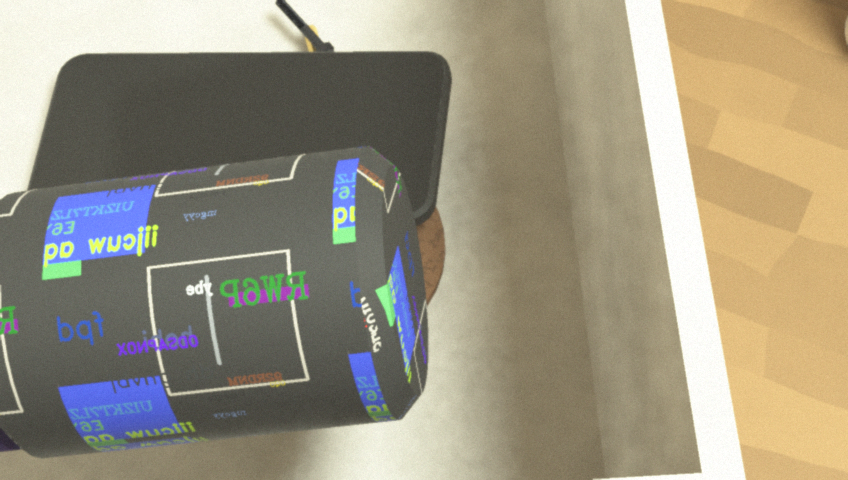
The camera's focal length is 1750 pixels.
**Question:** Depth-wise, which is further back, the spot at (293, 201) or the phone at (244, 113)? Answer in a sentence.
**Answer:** Given the spot at (293, 201) and the phone at (244, 113), the farther one from the lens is the phone at (244, 113).

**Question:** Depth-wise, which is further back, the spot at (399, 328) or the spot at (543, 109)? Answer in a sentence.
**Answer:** Given the spot at (399, 328) and the spot at (543, 109), the farther one from the lens is the spot at (543, 109).

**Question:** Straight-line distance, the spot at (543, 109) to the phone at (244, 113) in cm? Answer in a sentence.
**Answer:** A straight line from the spot at (543, 109) to the phone at (244, 113) would be 11.2 cm long.

